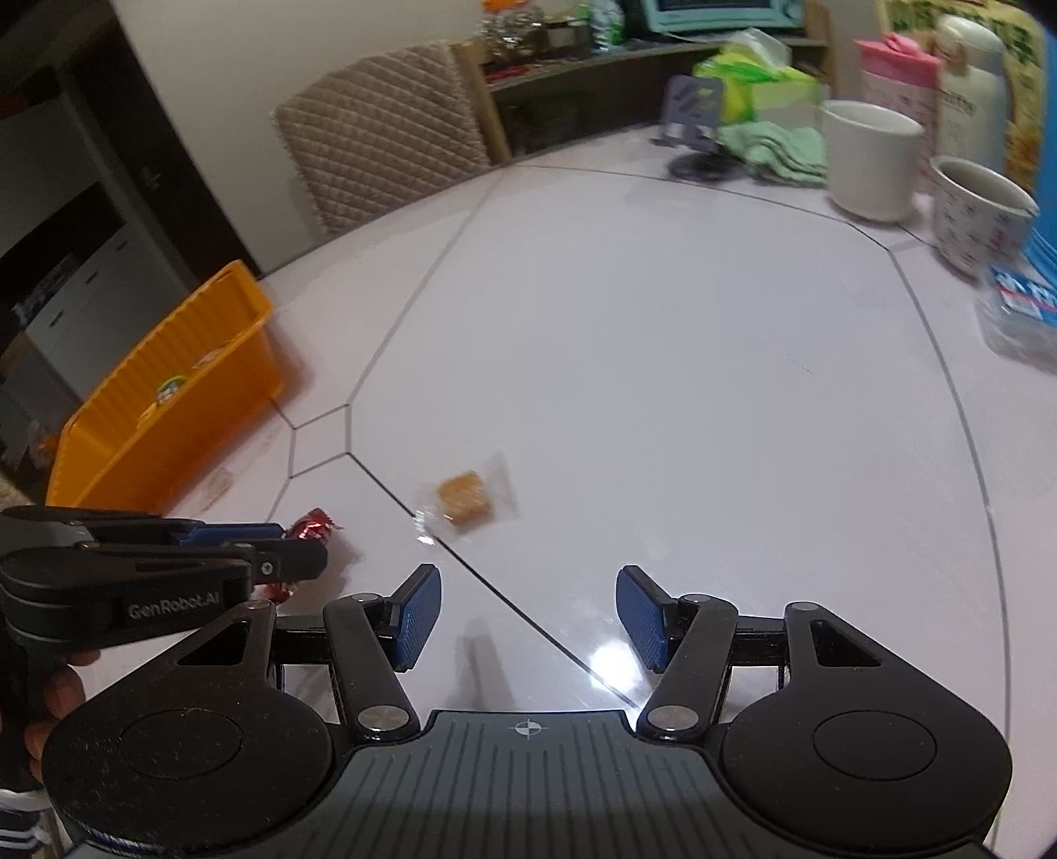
Give the 3D distance separating the brown sweet near (464,496) and the orange plastic tray near (115,460). Give it in centimetres. Number only.
26.3
Please work out how wide the brown sweet is. Give it in centimetres. Number only.
2.2
How far into the scene is the brown sweet, counting from the camera in centimetres? Number only.
22.4
What's the depth of the orange plastic tray in this frame in centimetres? Number only.
25.8
